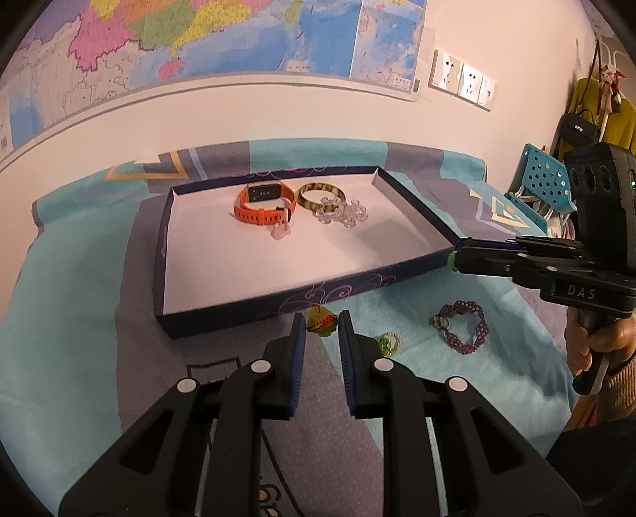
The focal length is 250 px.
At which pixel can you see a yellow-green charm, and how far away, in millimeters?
(321, 321), 124 millimeters

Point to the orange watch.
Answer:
[264,205]

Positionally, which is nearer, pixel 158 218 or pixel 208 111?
pixel 158 218

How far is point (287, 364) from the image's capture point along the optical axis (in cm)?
8.1

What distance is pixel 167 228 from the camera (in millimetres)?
213

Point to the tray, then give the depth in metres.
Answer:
(278, 308), 0.177 metres

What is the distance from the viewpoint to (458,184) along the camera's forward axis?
0.434 meters

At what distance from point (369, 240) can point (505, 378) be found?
206mm

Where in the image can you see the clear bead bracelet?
[342, 215]

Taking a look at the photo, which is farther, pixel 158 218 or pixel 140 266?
pixel 158 218

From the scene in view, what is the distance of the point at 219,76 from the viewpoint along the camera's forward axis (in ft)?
0.829

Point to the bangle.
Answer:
[322,195]

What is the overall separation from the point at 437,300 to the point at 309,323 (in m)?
0.150

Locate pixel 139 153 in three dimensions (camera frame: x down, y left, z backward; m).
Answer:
(-0.158, 0.277, -0.274)

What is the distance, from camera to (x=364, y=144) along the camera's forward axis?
40.4cm

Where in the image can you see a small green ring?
(388, 342)

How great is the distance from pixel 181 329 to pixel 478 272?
210 mm

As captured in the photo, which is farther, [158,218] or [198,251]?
[158,218]

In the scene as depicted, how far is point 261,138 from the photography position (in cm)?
34.6

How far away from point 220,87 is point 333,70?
0.175 metres

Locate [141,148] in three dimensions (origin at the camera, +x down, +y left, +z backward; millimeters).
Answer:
(-165, 271, -270)

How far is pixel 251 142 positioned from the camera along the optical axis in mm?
335

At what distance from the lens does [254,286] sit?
0.201 m
